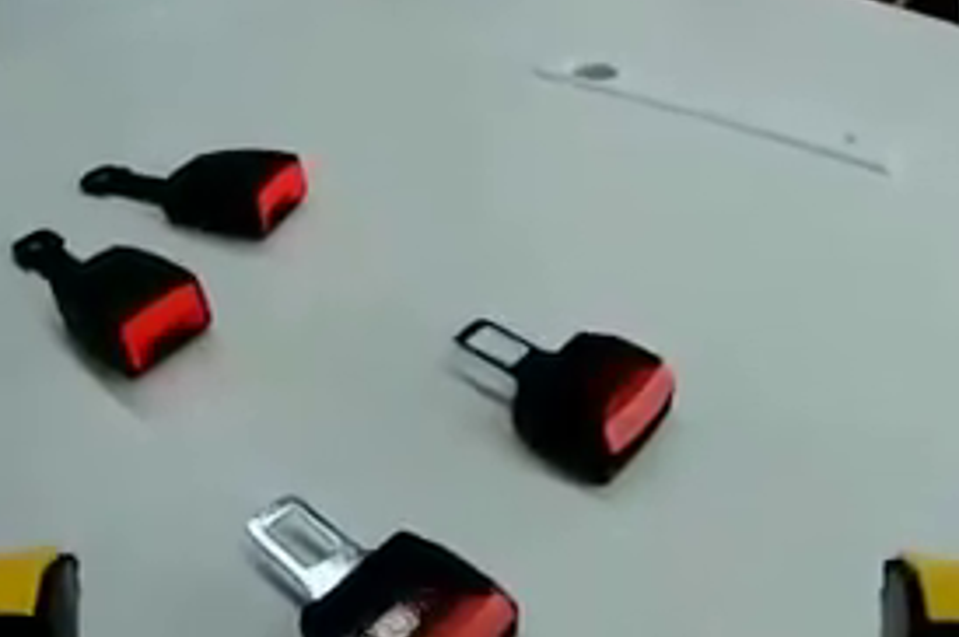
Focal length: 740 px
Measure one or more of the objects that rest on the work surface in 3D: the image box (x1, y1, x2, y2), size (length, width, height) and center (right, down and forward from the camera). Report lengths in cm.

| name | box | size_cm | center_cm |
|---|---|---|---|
| black seat belt buckle | [455, 318, 676, 483] | [7.9, 4.9, 2.9] | [3.1, 2.7, 28.2] |

